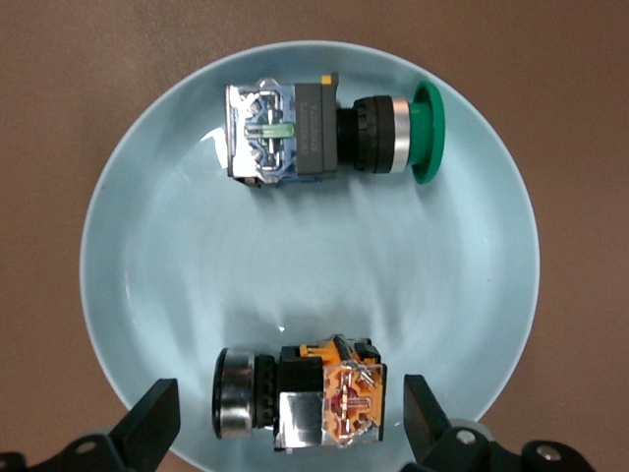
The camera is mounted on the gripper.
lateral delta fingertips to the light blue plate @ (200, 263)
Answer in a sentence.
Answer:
Centering the tool tip on the light blue plate @ (200, 263) calls for a sideways translation of 1.6 inches to the left.
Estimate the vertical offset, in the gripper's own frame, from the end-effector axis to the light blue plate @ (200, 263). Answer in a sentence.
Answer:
In the gripper's frame, the light blue plate @ (200, 263) sits relative to its pointing line, up or down, at 2.0 inches up.
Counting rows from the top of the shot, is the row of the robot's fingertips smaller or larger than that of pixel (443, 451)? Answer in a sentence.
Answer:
The row number is smaller for the robot's fingertips.
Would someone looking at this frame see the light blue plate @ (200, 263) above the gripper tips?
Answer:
Yes.
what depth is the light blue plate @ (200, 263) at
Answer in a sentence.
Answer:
From the lens, the light blue plate @ (200, 263) is about 6.6 inches away.
